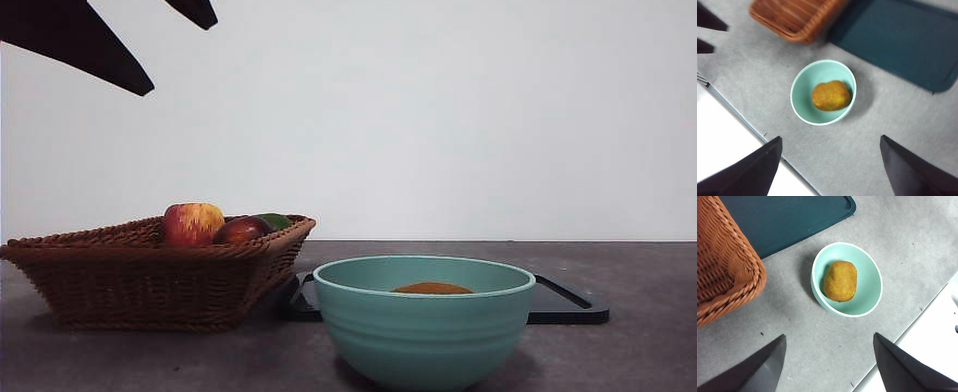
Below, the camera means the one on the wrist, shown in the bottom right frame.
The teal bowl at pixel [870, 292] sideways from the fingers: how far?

right by 6.7 cm

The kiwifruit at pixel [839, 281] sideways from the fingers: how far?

right by 1.3 cm

